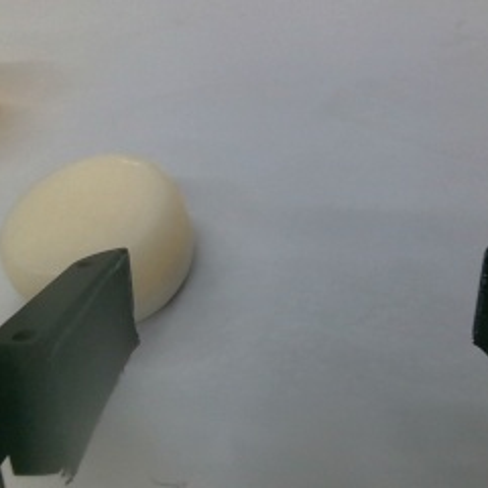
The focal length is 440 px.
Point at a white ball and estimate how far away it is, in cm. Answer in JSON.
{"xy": [106, 206], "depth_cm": 15.6}
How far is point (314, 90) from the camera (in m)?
0.241
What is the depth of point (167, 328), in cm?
16.5
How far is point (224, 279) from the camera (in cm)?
17.4
